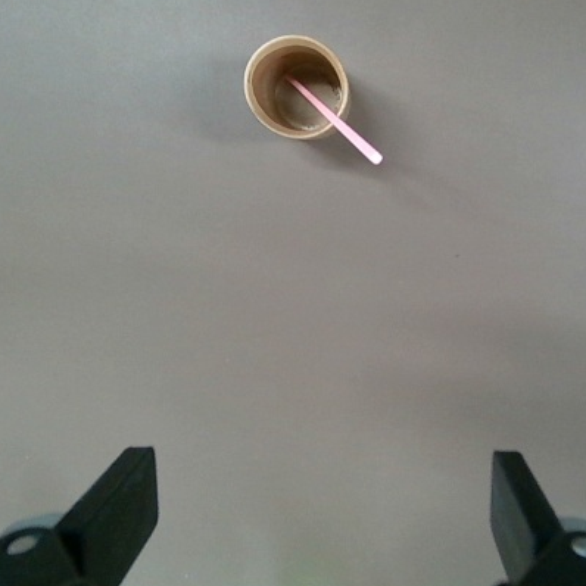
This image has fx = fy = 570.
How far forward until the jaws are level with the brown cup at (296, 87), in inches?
14.6 in
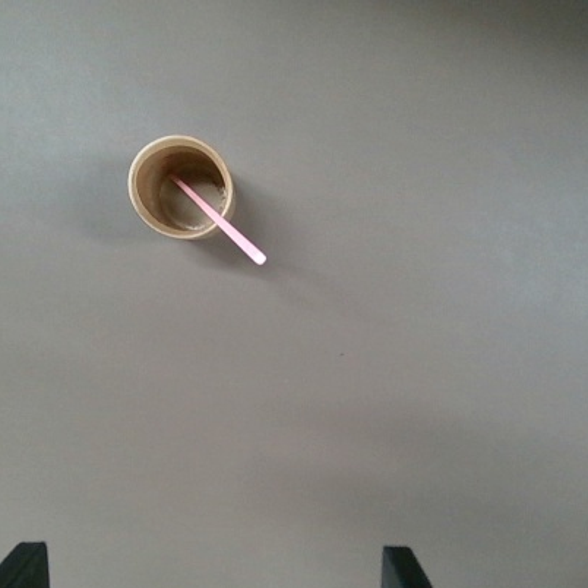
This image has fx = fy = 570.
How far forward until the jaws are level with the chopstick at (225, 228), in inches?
10.9 in
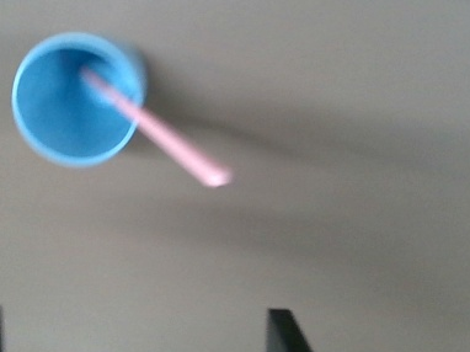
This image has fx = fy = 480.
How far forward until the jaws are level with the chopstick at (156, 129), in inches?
4.6 in
